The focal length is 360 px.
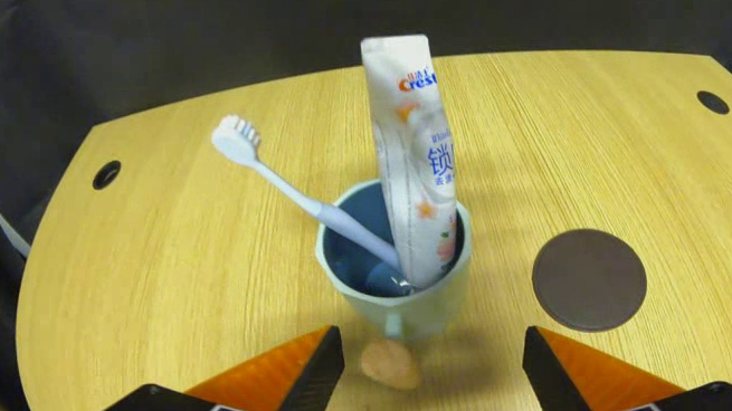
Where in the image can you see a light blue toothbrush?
[288, 188]

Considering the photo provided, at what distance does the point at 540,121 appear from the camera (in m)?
0.349

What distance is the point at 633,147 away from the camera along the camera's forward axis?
302 millimetres

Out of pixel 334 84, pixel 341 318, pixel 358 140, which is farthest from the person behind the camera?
pixel 334 84

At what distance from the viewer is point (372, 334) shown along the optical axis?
9.84 inches

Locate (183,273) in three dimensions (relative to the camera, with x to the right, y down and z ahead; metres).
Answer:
(-0.179, 0.076, 0.311)

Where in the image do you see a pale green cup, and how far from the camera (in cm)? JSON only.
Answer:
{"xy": [397, 314], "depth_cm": 17.3}

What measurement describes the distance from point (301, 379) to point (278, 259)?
0.659ft

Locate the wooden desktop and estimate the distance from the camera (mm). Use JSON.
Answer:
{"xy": [165, 260], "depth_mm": 324}

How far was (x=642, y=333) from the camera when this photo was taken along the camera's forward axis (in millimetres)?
195

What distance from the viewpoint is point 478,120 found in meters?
0.365

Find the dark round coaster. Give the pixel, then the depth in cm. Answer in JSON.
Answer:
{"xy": [589, 280], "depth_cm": 23.0}

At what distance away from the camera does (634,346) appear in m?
0.192

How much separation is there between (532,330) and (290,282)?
0.669 ft

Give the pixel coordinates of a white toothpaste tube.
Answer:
[414, 160]

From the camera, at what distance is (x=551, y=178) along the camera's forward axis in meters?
0.302

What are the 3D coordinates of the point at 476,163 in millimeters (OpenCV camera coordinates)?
(105, -45, 328)

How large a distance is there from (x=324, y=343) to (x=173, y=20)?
0.459m

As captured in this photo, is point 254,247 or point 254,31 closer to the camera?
point 254,247

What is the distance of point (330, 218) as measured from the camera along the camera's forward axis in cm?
18.0

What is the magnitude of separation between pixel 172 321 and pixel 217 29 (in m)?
0.382

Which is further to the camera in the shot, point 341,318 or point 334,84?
point 334,84
